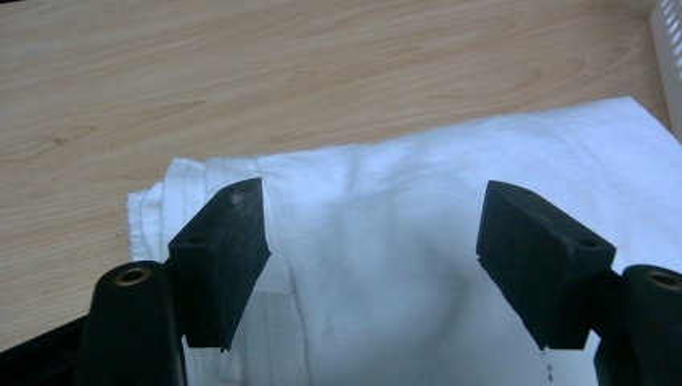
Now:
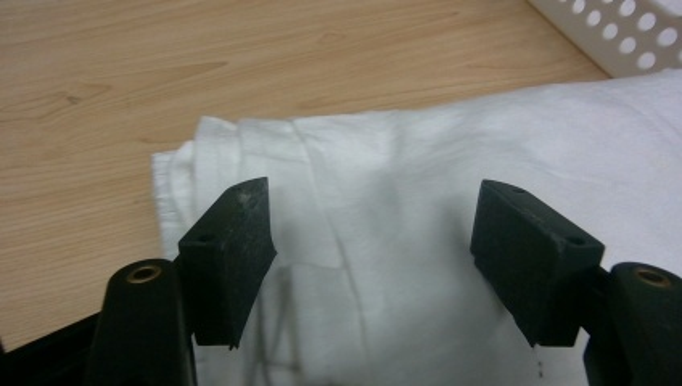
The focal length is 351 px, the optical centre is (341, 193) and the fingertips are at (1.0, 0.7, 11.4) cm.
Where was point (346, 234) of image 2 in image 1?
[297, 262]
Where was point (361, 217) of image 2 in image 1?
[311, 247]
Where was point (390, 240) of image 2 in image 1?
[336, 265]
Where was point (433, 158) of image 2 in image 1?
[380, 190]
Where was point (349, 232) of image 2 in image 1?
[300, 260]
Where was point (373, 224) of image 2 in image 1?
[322, 252]
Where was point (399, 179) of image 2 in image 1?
[348, 210]
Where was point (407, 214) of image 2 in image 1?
[351, 242]
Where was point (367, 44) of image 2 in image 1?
[335, 79]
